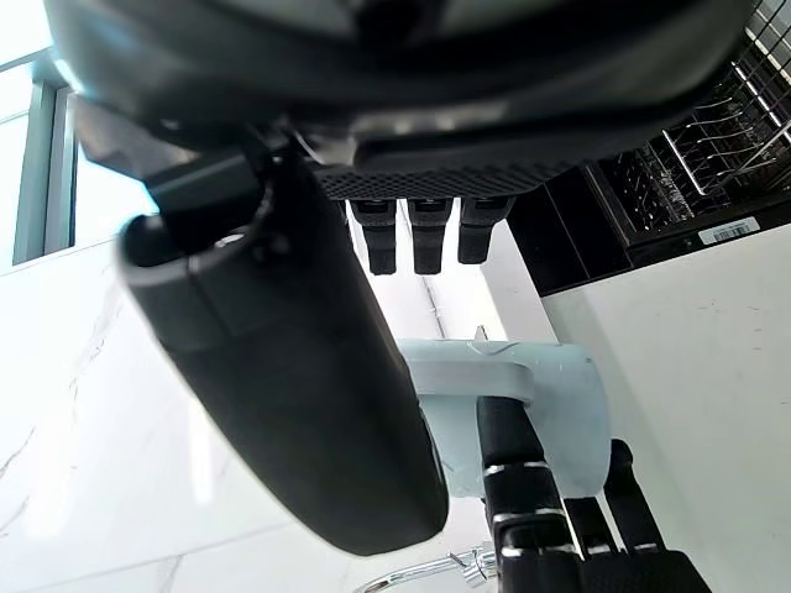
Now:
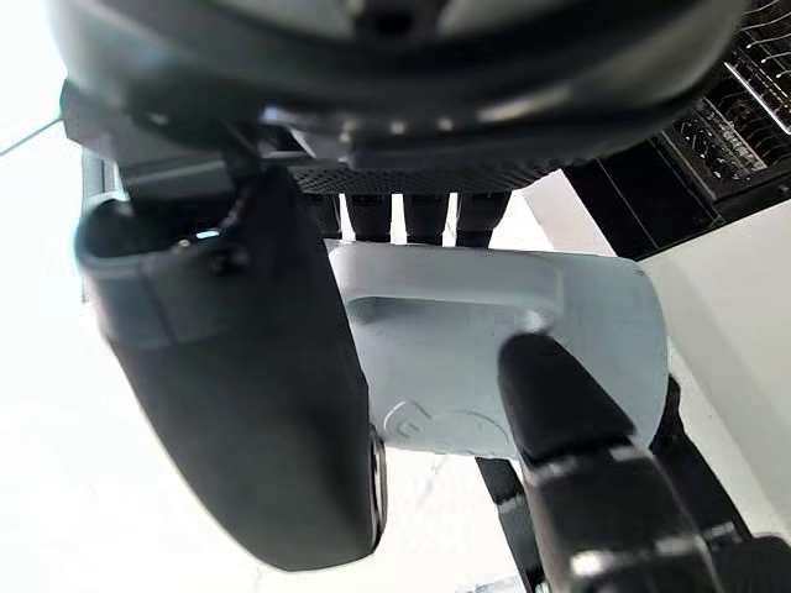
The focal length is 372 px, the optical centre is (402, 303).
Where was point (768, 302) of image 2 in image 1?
[661, 342]
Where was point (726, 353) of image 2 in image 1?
[619, 384]
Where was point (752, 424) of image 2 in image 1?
[633, 449]
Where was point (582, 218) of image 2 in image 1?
[511, 250]
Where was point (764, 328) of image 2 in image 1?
[655, 364]
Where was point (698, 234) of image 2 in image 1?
[610, 275]
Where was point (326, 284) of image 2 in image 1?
on the gripper
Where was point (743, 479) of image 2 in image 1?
hidden
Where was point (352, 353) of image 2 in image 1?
on the gripper
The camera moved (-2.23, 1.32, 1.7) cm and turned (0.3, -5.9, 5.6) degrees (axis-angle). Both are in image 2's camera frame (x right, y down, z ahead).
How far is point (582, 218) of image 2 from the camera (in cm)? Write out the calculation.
Match in image 1: (511, 250)
Lens distortion: small
With the camera's turn undone = (511, 250) rotated by (-0.3, 5.9, -5.6) degrees = (548, 237)
Parallax in x = 548 - 582 = -34 px
Pixels from centre = 548 - 402 = 146 px
Depth = (focal length · move right - pixels from centre · move ahead) / parallax = (372 · (-2.23) - 146 · 1.7) / (-34) = (-829.56 - 248.2) / (-34) = -1077.76 / (-34) = 31.7 cm
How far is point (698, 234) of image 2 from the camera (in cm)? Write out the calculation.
Match in image 1: (610, 275)
Lens distortion: small
With the camera's turn undone = (610, 275) rotated by (-0.3, 5.9, -5.6) degrees = (659, 252)
Parallax in x = 659 - 698 = -39 px
Pixels from centre = 659 - 402 = 257 px
Depth = (focal length · move right - pixels from centre · move ahead) / parallax = (372 · (-2.23) - 257 · 1.7) / (-39) = (-829.56 - 436.9) / (-39) = -1266.46 / (-39) = 32.5 cm
